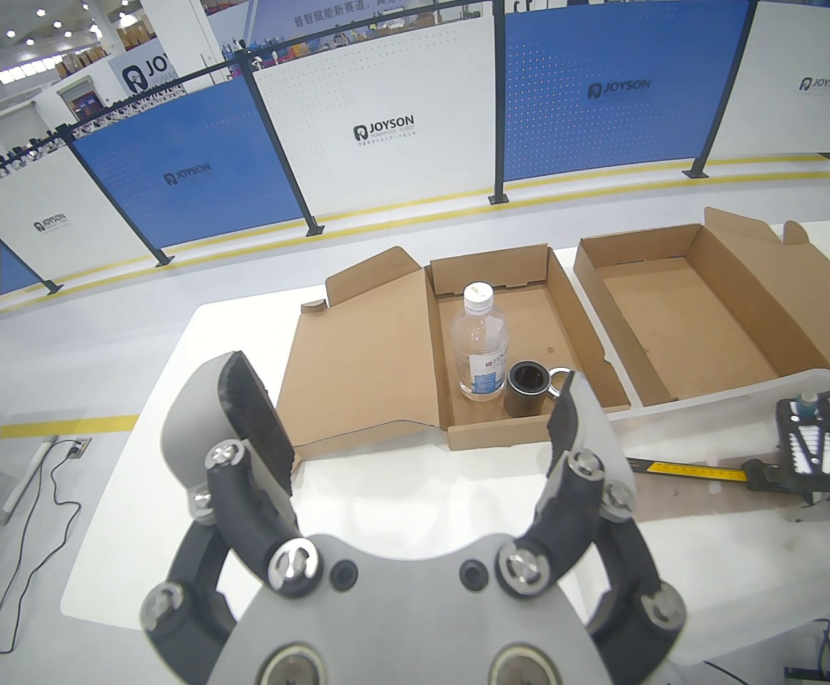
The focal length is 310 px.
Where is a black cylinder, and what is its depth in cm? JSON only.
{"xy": [527, 388], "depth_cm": 38.3}
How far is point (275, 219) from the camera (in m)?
2.540
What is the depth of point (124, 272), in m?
2.773
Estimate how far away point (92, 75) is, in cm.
174.0
